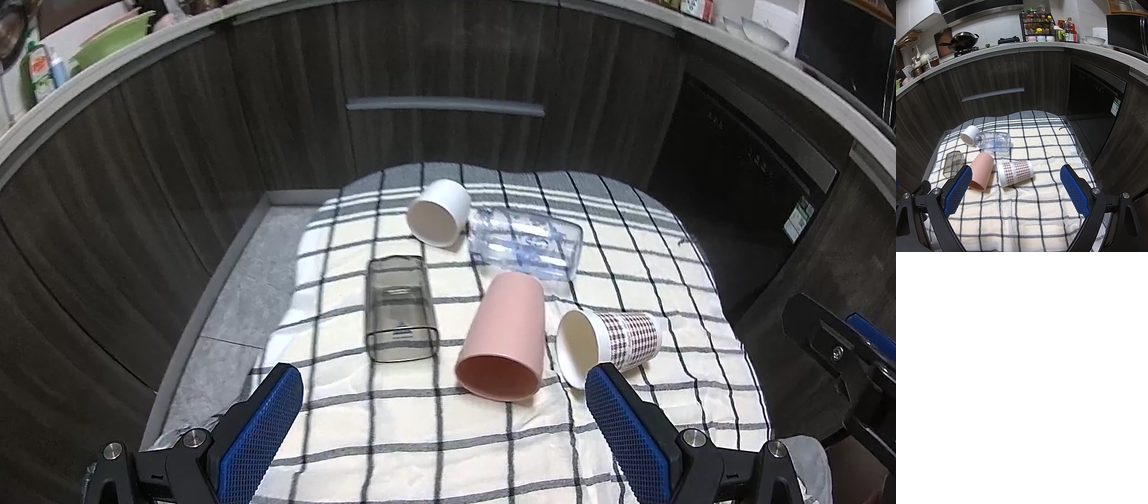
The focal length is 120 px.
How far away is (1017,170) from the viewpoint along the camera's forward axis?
292 millimetres

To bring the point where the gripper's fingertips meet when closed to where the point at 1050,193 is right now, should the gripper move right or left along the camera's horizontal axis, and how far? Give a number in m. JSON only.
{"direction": "right", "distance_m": 0.084}

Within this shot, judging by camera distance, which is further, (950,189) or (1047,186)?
(1047,186)

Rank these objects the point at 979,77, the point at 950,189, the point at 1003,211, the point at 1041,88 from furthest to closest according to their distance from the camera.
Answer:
1. the point at 1041,88
2. the point at 979,77
3. the point at 1003,211
4. the point at 950,189

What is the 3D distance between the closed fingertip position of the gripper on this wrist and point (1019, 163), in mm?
190

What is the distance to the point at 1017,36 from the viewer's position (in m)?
1.11

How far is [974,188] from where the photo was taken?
0.985 ft

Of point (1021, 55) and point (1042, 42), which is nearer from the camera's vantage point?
point (1042, 42)

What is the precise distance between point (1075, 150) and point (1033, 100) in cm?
75.1

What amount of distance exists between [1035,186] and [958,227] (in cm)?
26.0

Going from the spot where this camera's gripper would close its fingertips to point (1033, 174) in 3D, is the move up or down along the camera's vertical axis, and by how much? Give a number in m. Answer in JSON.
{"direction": "down", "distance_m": 0.087}

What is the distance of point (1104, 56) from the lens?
1.252 ft

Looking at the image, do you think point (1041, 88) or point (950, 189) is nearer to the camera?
point (950, 189)

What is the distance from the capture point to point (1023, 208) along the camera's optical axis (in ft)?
0.84

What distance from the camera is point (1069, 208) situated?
235 millimetres

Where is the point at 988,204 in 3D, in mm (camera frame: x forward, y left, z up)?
(264, 90, -214)

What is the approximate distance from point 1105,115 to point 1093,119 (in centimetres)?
13.5

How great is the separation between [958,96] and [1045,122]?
2.871 feet

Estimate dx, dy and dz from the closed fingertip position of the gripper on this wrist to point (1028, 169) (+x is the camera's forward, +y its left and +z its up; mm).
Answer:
(174, -24, -72)

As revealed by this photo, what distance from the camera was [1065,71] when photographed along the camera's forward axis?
0.89 m

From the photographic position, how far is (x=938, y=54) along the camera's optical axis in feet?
3.52

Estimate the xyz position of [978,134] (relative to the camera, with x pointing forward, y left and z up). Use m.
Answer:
(0.407, 0.158, -0.031)

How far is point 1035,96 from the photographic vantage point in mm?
1036

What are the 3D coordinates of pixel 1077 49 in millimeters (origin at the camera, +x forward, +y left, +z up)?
(635, -383, 529)

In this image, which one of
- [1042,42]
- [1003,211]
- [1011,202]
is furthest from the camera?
[1042,42]

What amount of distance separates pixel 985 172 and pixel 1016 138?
0.20 metres

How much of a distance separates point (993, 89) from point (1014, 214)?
3.069ft
